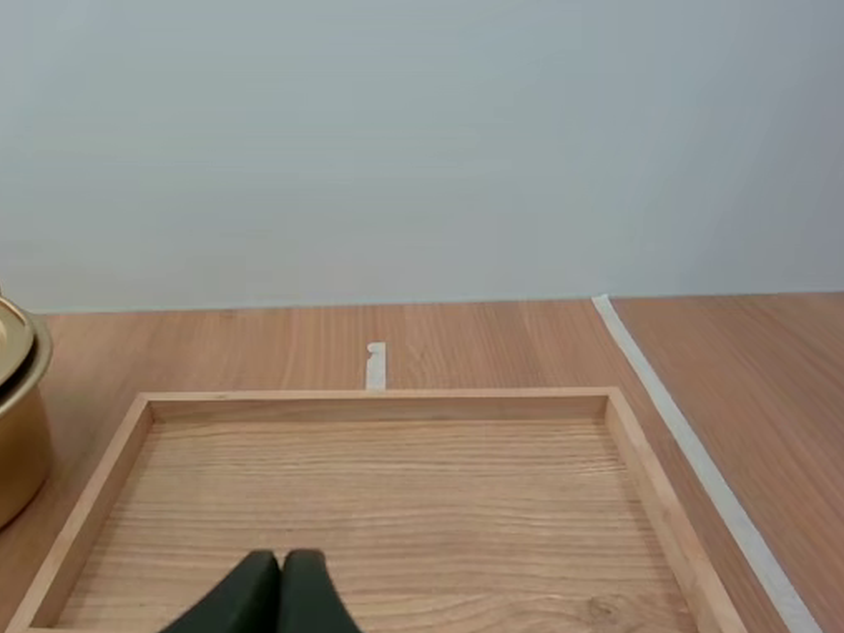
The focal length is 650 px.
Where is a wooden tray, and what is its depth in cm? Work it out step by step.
Position in the image: (509, 540)
Edge pixels: (60, 536), (698, 543)
Size in the image = sqrt((698 - 60)**2 + (543 - 536)**2) = 638 px
Real size ~ 25.7 cm
Depth = focal length * real size / size in the image = 650 * 25.7 / 638 = 26.2 cm
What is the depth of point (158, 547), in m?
0.281
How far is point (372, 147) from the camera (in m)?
0.413
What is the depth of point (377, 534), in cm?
28.2
